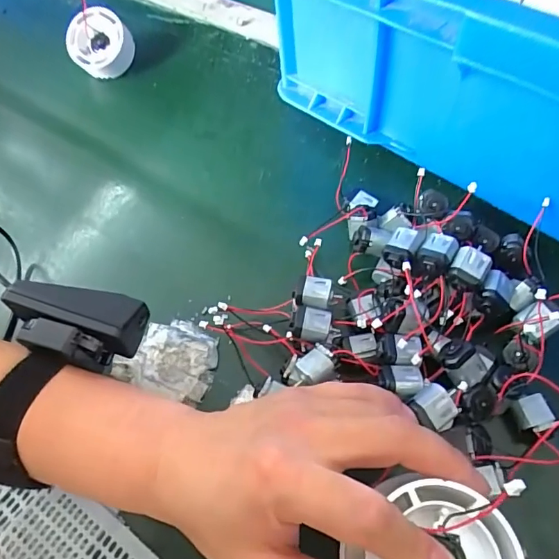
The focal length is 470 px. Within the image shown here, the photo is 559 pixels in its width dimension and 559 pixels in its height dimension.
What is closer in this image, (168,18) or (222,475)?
(222,475)

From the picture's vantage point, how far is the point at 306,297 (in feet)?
0.91

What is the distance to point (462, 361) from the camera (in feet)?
0.81

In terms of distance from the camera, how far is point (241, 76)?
17.08 inches

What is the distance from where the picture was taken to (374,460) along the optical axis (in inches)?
7.07

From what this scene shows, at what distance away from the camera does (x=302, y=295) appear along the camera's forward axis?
0.28 meters

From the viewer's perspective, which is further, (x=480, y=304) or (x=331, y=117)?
(x=331, y=117)

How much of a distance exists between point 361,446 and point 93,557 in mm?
168

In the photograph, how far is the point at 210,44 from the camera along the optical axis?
44.3cm

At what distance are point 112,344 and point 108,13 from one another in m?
0.33

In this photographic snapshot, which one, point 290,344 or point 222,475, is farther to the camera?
point 290,344

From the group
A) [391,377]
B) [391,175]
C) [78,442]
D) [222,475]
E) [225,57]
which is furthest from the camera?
[225,57]

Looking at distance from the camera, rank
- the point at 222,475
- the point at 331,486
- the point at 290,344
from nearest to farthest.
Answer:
the point at 331,486, the point at 222,475, the point at 290,344

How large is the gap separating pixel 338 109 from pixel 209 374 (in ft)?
0.70

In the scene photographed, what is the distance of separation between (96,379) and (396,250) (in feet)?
0.59

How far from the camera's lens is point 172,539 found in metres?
0.25

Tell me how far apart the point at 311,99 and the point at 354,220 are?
11.1 cm

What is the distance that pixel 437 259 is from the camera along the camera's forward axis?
0.27 metres

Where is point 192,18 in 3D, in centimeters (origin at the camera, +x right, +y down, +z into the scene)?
(-8.9, -26.7, 48.2)

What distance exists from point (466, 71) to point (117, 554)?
31.4 centimetres

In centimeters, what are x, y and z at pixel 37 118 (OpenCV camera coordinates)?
(-24.8, -16.4, 48.1)

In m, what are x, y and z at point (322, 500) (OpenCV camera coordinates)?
(0.014, 0.075, 0.159)

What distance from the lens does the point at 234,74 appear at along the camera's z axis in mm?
440
